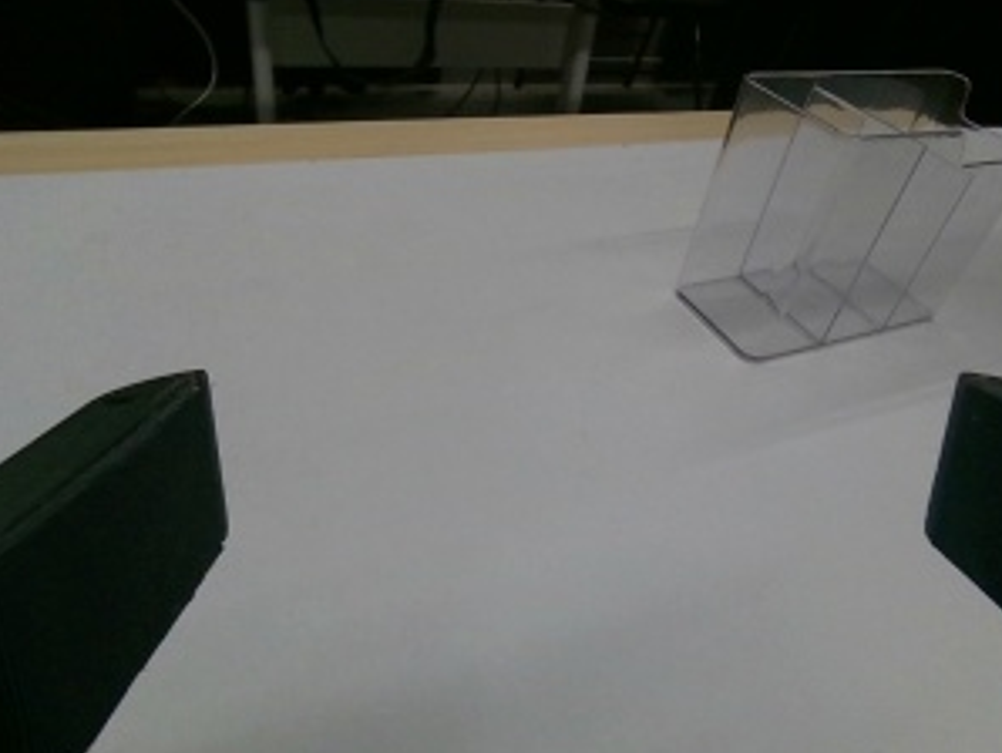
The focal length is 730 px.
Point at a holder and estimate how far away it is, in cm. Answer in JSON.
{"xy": [862, 179], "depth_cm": 26.3}
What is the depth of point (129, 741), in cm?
16.6
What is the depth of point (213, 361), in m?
0.263
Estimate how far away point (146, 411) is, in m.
0.077
